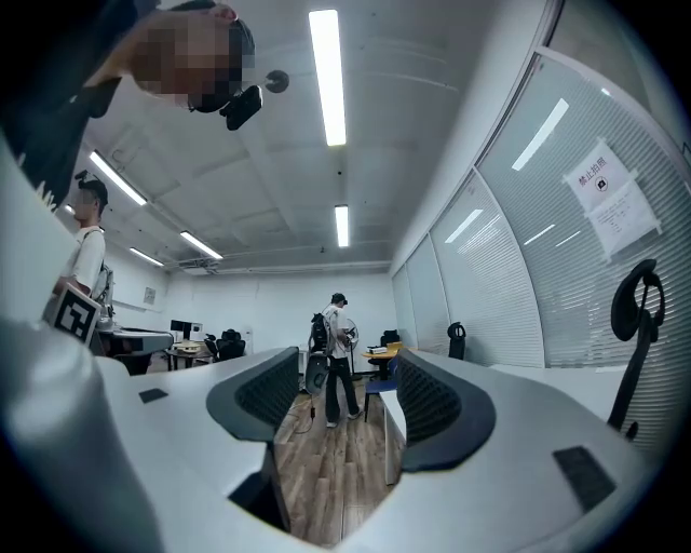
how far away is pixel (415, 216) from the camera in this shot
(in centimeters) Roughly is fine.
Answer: It's about 241 cm away.
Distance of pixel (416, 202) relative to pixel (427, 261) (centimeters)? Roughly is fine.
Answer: Roughly 94 cm.
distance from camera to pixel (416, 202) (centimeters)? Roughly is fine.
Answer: Maybe 231 cm.
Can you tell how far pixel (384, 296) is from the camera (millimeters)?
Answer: Pixel (384, 296) sits about 4011 mm away.
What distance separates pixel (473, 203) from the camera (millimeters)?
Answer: Estimated at 1174 mm.
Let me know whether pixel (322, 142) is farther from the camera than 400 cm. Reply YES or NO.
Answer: NO.
